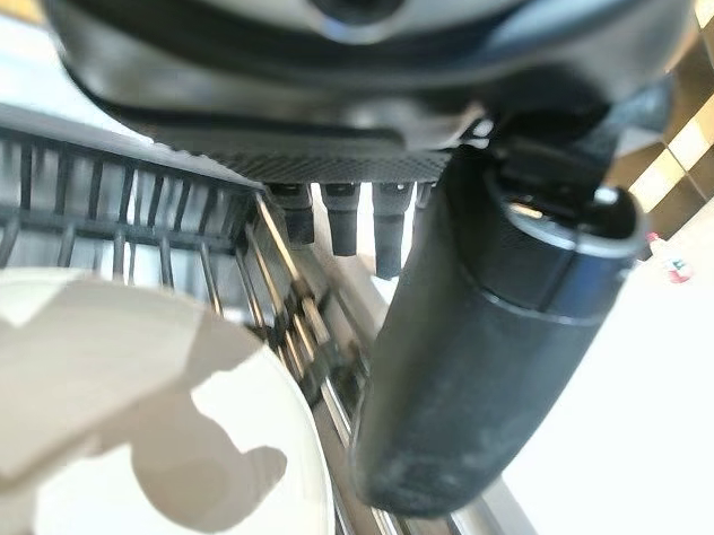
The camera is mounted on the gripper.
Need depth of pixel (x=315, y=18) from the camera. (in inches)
roughly 1.6 in
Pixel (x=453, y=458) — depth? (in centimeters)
roughly 7.6 cm
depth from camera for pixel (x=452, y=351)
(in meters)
roughly 0.062 m
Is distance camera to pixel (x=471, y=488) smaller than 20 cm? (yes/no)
yes
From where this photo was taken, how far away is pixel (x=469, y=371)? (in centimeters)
roughly 6.2 cm
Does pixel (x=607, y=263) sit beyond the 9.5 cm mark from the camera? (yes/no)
no
